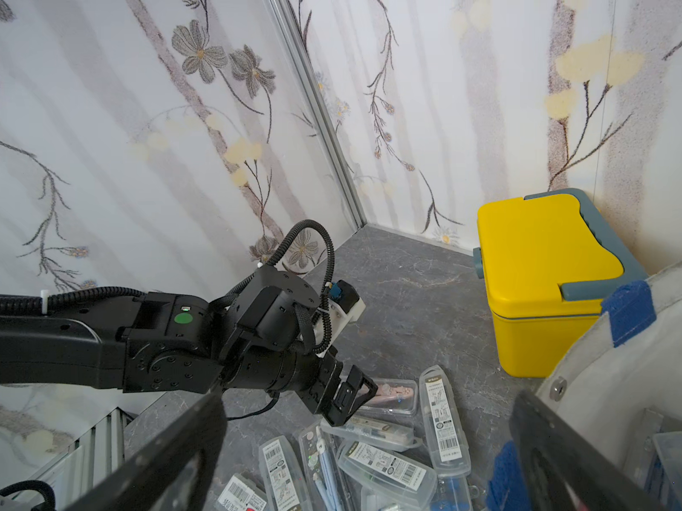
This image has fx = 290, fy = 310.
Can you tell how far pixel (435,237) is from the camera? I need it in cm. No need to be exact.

Roughly 71 centimeters

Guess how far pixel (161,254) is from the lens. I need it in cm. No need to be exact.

Roughly 66 centimeters

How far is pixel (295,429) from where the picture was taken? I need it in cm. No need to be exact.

Roughly 48 centimeters

